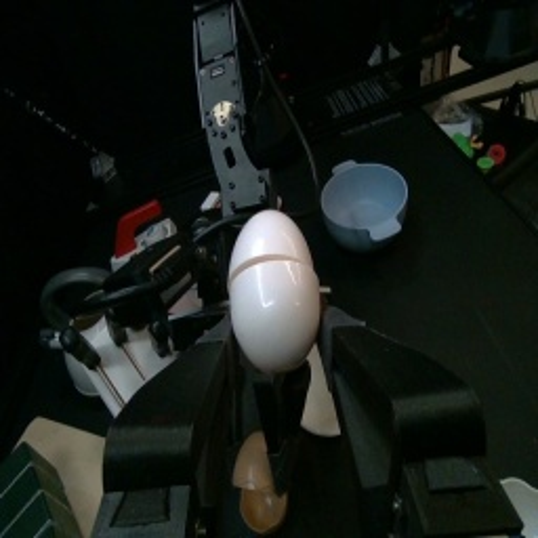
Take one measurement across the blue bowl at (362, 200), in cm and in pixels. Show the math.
Physical size ~ 13.7 cm
Opposite edges: (353, 251), (371, 162)
Size in the image = sqrt((371 - 353)**2 + (251 - 162)**2) = 91 px
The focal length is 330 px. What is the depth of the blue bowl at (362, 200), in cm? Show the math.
Distance from the camera = focal length * physical size / size in the image = 330 * 13.7 / 91 = 49.7 cm
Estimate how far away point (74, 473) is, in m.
0.25
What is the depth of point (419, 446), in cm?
7.1
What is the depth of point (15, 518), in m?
0.20
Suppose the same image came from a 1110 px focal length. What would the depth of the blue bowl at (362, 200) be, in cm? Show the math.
Distance from the camera = focal length * physical size / size in the image = 1110 * 13.7 / 91 = 167.1 cm
